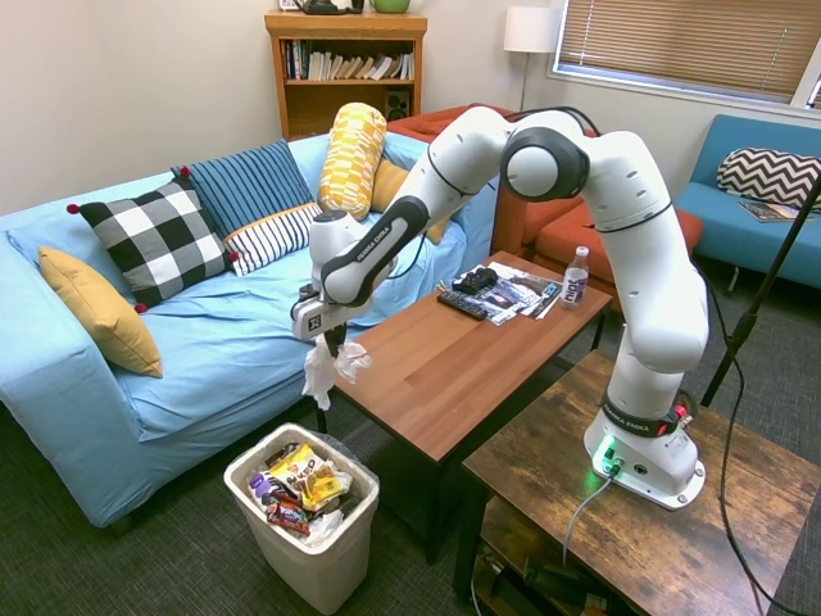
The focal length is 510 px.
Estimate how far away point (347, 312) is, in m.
1.127
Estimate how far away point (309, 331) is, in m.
1.072
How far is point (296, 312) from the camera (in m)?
1.044
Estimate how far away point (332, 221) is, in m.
0.977
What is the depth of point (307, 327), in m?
1.062
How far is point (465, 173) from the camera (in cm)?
80.3
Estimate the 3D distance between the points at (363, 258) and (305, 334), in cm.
26.8
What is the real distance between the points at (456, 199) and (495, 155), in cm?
9.7
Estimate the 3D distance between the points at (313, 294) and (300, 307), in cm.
3.8
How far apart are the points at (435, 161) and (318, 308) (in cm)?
41.2
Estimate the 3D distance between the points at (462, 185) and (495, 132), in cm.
9.4
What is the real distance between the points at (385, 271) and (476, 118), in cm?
33.1
